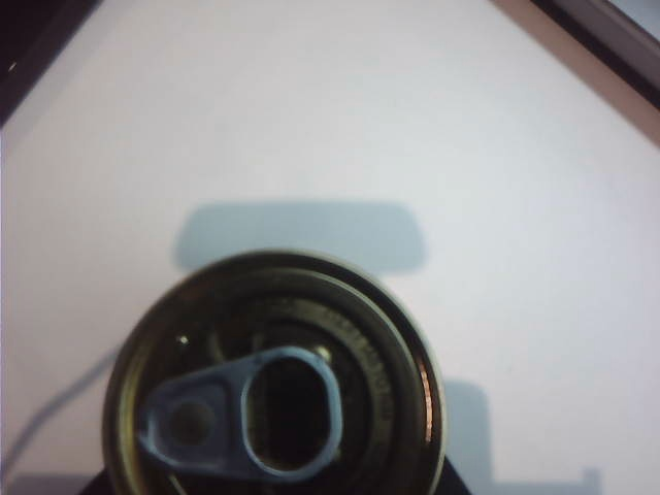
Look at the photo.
Estimate the camera's range to the point at x=138, y=31. I need it in centimeters.
roughly 18.5 centimetres
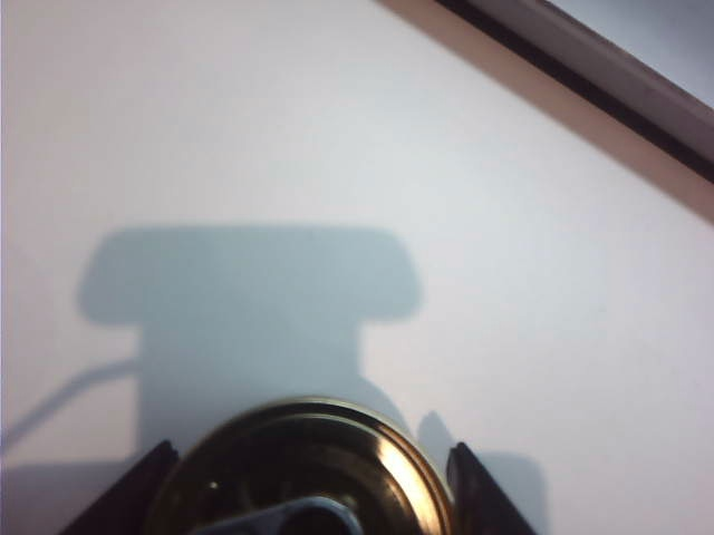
Estimate the camera's range to the point at x=562, y=256. I need it in centimeters.
roughly 13.8 centimetres
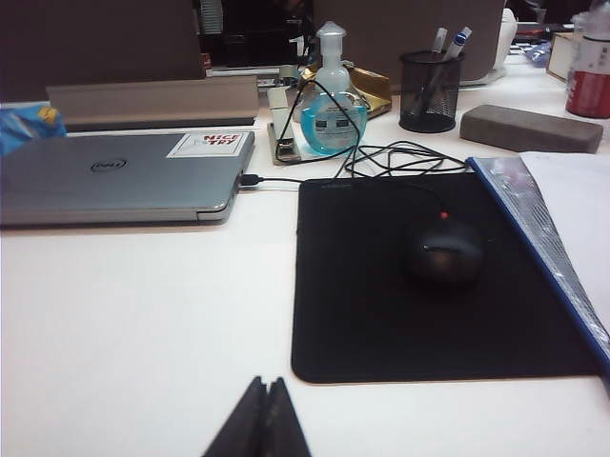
Estimate the camera's range to the point at x=398, y=142. I need it in centimeters.
roughly 60.5 centimetres
